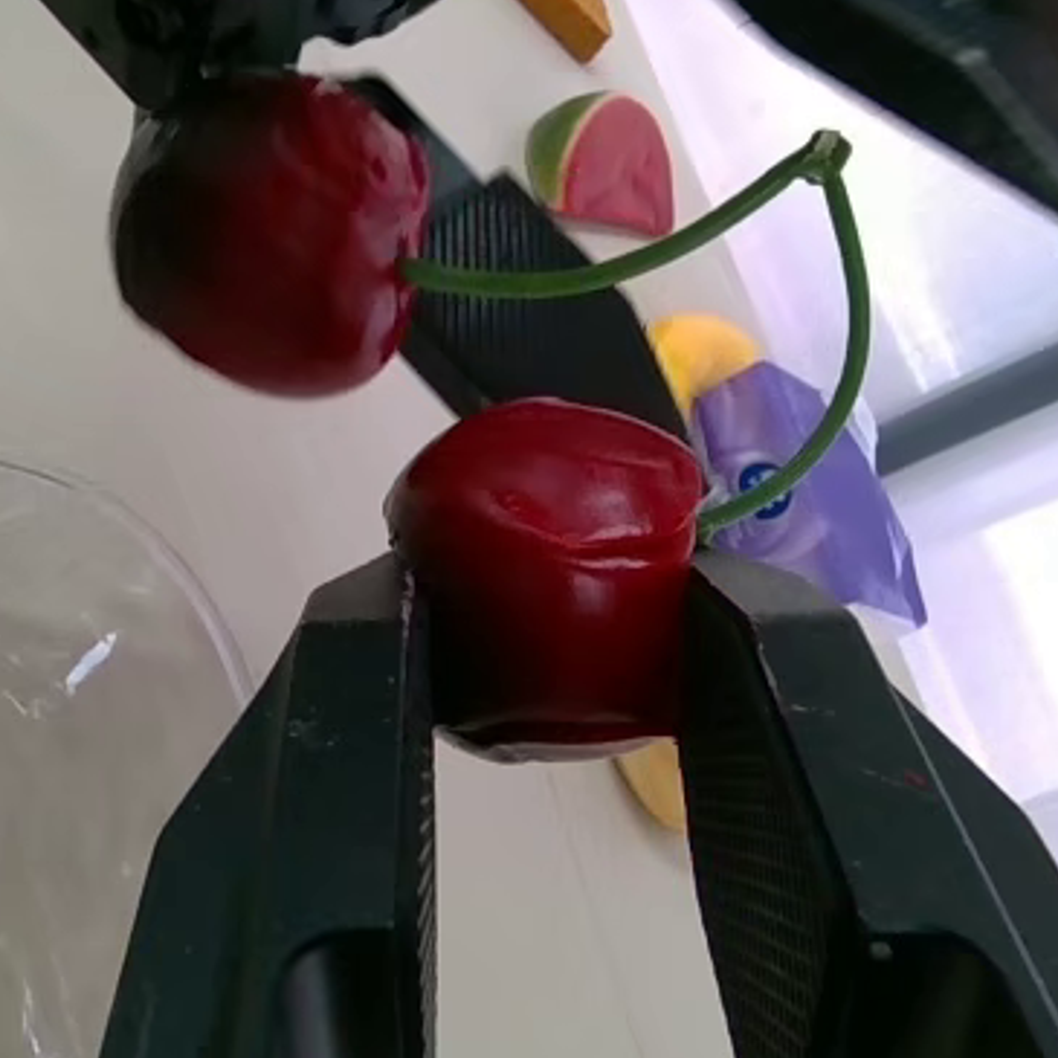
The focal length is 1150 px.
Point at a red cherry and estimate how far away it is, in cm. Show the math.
Location: (271, 213)
Opposite edges: (243, 383), (291, 76)
Size in the image = sqrt((291 - 243)^2 + (383 - 76)^2) = 311 px
Real size ≈ 2.8 cm
Distance = focal length * real size / size in the image = 1150 * 2.8 / 311 = 10.4 cm
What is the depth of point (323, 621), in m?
0.08
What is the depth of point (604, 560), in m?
0.08
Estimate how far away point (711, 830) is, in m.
0.08
